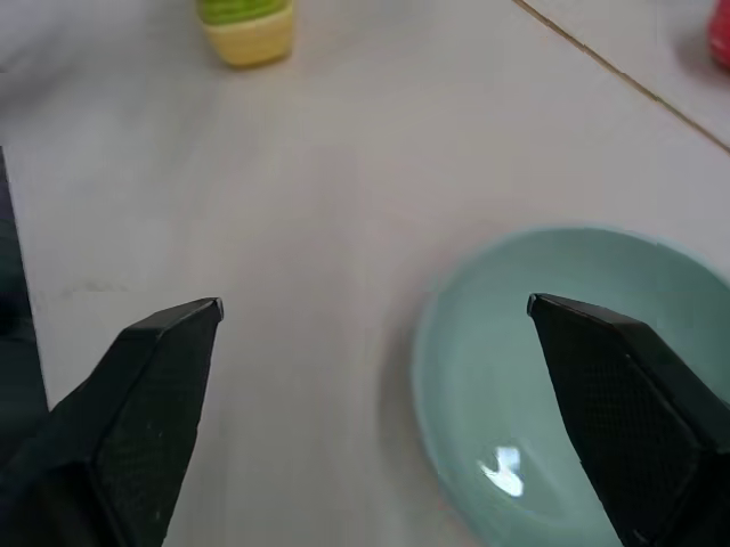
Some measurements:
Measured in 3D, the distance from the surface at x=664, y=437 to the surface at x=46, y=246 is 11.3 in.
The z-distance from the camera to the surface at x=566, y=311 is 3.5 in.
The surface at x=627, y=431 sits 2.7 in from the camera.
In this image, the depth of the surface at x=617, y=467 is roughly 2.8 in.
